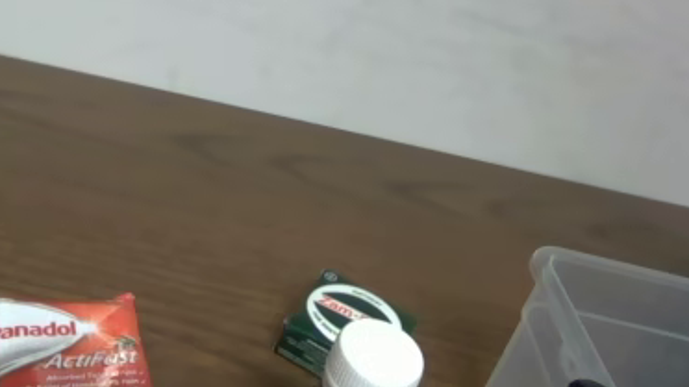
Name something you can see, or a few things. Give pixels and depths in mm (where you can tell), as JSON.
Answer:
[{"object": "small green box", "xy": [345, 319]}, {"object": "white cap", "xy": [375, 365], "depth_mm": 195}]

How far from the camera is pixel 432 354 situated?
1.247 ft

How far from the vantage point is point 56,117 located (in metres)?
0.483

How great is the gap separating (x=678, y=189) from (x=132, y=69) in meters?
0.600

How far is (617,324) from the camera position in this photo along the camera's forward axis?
0.326 meters

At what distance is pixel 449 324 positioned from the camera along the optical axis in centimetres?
41.1

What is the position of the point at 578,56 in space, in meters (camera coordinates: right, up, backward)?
(0.222, 0.132, -0.619)

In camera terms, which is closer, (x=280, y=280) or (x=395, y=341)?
(x=395, y=341)

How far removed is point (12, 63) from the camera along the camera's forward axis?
0.542 meters

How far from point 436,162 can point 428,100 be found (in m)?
0.062

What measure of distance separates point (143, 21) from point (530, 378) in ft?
1.470

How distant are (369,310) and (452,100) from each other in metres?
0.332

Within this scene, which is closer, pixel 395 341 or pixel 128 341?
pixel 395 341

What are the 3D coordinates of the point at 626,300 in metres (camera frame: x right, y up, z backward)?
(0.138, -0.054, -0.319)

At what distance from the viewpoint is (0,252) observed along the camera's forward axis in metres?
0.332

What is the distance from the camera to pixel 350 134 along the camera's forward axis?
629 millimetres

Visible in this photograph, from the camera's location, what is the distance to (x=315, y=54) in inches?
23.11

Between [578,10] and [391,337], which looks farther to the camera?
[578,10]
